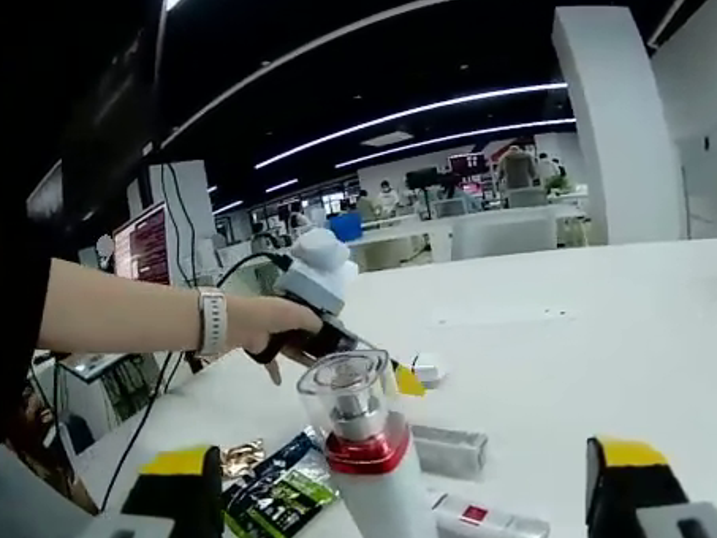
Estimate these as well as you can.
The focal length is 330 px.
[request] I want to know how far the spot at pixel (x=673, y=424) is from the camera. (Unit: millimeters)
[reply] 175 mm.
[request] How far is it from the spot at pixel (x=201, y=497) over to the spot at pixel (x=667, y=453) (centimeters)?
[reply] 32.1 cm.
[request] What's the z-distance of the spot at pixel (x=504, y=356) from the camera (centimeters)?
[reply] 41.5 cm.
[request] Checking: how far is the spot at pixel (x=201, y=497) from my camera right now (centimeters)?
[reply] 6.8 cm.
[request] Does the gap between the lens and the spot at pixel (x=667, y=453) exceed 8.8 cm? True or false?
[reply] True.
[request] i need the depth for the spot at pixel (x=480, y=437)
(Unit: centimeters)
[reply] 24.3 cm.
